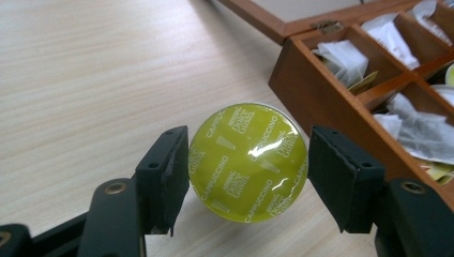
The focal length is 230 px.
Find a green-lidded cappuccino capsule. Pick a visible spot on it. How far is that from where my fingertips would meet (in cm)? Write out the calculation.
Where the fingertips would meet: pixel (246, 144), depth ≈ 11.4 cm
Green-lidded cappuccino capsule: pixel (247, 150), depth ≈ 9.6 cm
Ahead = object depth − fingertip depth = 9.6 − 11.4 = -1.8 cm
Right of the fingertips ≈ -0.1 cm
Down from the fingertips ≈ 0.2 cm
Straight-line distance = √(ahead² + right² + down²) = √((-1.8)² + (-0.1)² + 0.2²) = 1.8 cm
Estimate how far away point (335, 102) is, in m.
0.15
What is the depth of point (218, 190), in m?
0.10
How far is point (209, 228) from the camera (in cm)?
13.9
